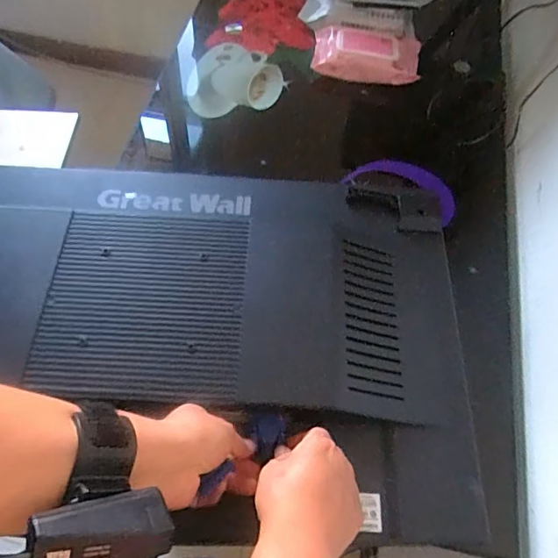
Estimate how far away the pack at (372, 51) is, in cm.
75.6
